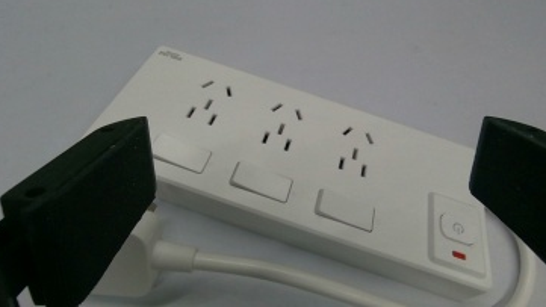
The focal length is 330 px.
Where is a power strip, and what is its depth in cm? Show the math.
Position in the image: (282, 162)
Edges: (111, 105), (484, 231)
Apparent size = √((484 - 111)² + (231 - 105)²) = 394 px
True size ≈ 20.8 cm
Depth = focal length · true size / apparent size = 330 · 20.8 / 394 = 17.4 cm
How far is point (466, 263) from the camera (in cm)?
15.6
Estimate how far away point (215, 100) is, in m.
0.19
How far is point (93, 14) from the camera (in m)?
0.26
